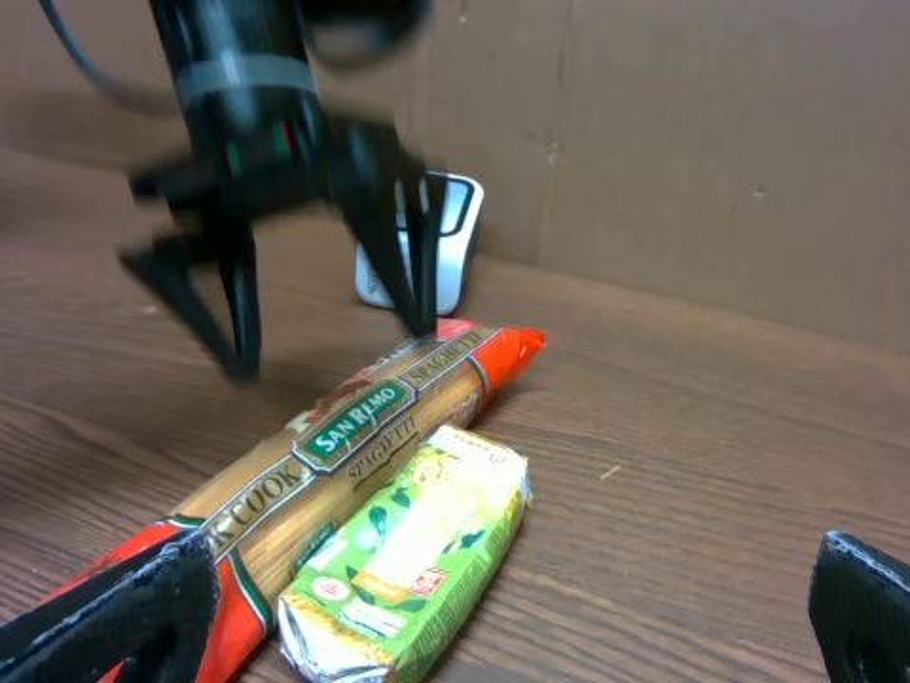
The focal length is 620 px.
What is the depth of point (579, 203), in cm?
59.8
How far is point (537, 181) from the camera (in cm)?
60.2
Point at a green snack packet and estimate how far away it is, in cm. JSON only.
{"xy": [378, 598], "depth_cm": 24.4}
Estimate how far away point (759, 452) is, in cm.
40.6
